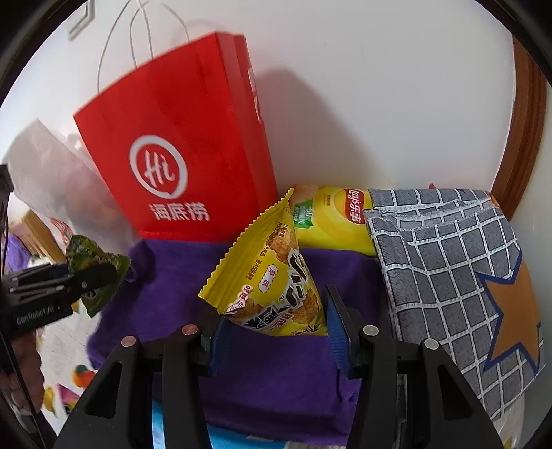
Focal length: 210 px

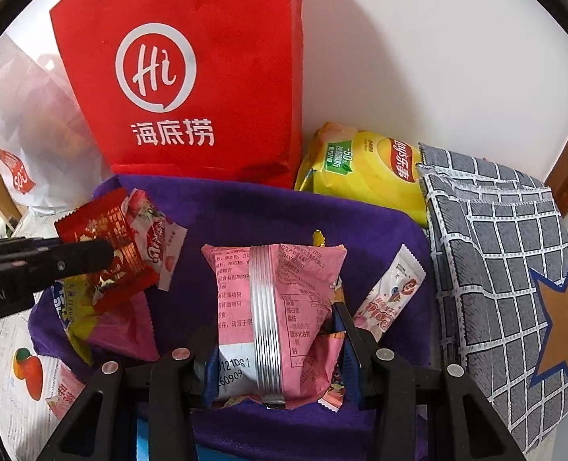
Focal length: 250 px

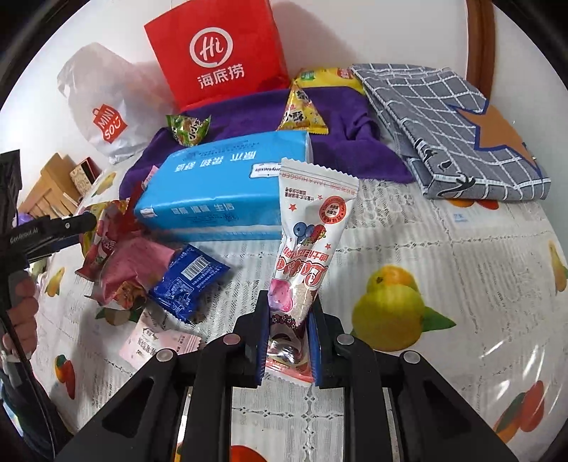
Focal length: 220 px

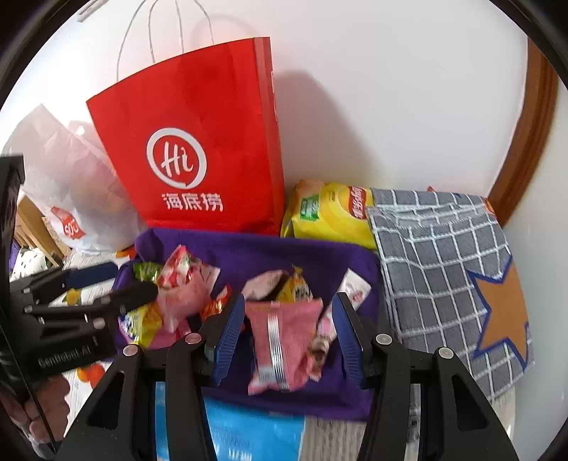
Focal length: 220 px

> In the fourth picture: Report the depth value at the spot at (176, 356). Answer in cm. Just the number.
6.3
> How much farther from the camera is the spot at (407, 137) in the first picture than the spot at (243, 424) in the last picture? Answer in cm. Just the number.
12.8
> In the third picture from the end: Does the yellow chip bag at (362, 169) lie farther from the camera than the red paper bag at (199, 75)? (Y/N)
Y.
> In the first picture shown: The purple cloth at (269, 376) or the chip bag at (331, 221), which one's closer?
purple cloth
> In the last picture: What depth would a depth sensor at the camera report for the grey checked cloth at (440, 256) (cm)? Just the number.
25.9
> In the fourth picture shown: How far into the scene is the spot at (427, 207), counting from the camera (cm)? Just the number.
28.2
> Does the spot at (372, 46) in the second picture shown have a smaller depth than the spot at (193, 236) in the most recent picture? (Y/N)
Y.
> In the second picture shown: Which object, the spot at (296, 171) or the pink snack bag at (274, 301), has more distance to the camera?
spot at (296, 171)
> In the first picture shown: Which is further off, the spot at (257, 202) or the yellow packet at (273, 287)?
spot at (257, 202)
